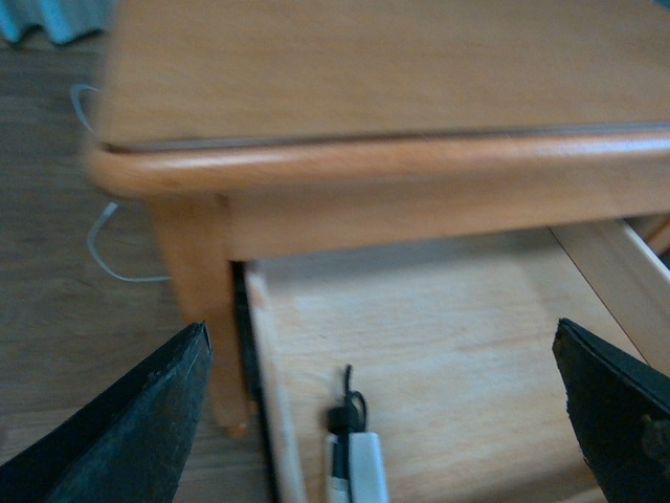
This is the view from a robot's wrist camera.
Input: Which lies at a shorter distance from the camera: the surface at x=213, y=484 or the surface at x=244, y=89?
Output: the surface at x=244, y=89
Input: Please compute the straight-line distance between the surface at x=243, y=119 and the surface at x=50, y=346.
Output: 622 mm
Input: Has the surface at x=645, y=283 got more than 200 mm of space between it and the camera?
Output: yes
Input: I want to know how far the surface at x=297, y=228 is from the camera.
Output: 243 mm
